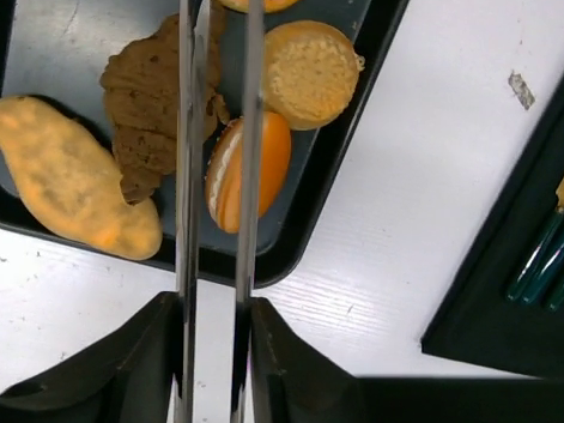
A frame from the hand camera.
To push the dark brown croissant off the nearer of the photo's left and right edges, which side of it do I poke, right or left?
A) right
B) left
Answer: A)
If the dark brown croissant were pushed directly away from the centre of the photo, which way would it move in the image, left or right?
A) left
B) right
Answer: A)
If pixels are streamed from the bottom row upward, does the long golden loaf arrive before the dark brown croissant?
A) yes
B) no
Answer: A)
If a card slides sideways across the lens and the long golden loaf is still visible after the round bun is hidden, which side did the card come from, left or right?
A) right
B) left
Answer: A)
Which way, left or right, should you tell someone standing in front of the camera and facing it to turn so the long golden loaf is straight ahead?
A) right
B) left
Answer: A)
